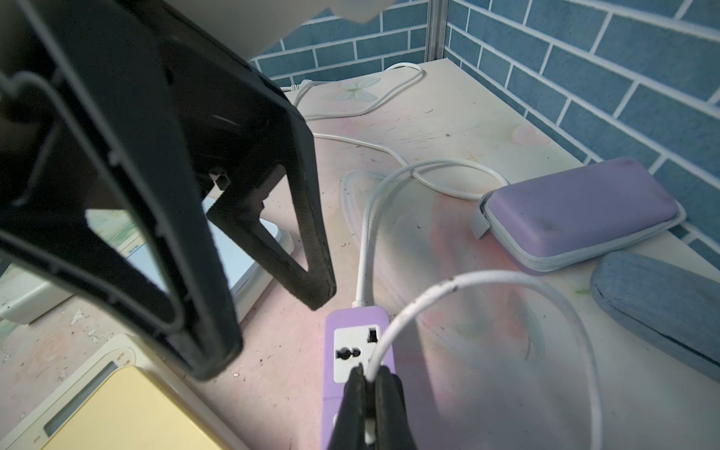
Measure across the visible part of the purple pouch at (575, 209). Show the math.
True size ~ 8.1 cm
Edges: (562, 171), (591, 257)
Apparent size = sqrt((591 - 562)**2 + (257 - 171)**2) = 91 px
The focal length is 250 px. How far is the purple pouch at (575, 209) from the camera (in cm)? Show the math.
Depth = focal length * true size / apparent size = 250 * 8.1 / 91 = 22.3 cm
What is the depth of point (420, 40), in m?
0.568
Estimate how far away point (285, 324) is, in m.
0.225
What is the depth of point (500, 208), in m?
0.226
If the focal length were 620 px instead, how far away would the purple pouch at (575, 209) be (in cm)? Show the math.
Depth = focal length * true size / apparent size = 620 * 8.1 / 91 = 55.2 cm
